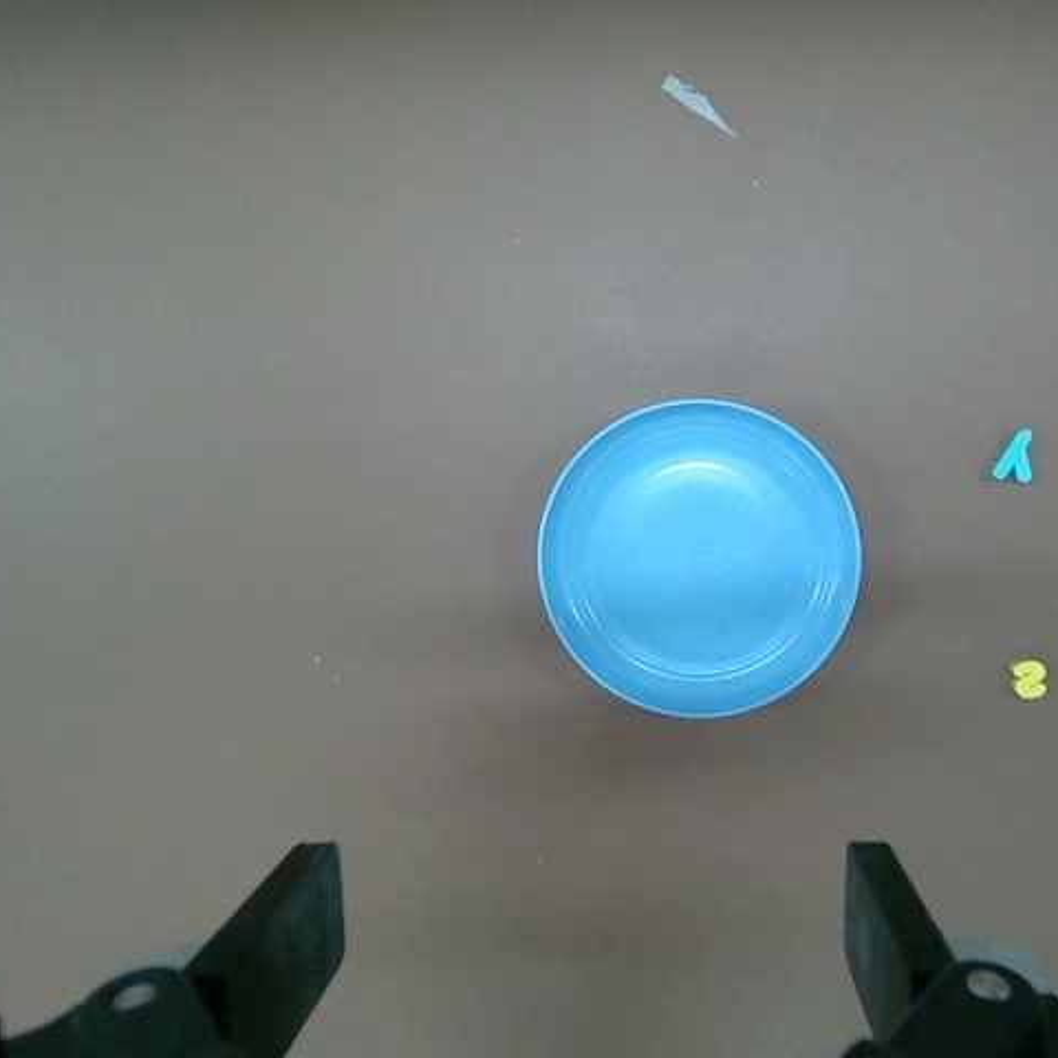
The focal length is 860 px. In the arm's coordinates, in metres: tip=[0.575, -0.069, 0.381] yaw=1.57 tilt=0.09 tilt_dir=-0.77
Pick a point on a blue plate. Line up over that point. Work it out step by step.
Blue plate: at (699, 530)
Going straight down, the gripper lands at: (672, 543)
Offset right in the image ≈ 0.017 m
Offset up in the image ≈ 0.008 m
Image right, in the arm's axes = (cos(yaw), sin(yaw)) = (cos(1.57), sin(1.57)) = (0.001, 1.000)
Image up, in the arm's axes = (-sin(yaw), cos(yaw)) = (-1.000, 0.001)
Move = offset right · image right + offset up · image up = 0.017 · (0.001, 1.000) + 0.008 · (-1.000, 0.001) = (-0.008, 0.017) m
New position = tip + move = (0.575, -0.069) + (-0.008, 0.017) = (0.567, -0.052) m
Length of the move = √((-0.008)² + 0.017²) = 0.019 m
Lined up before the move (within 0.02 m)? 0.019 < 0.02, so yes
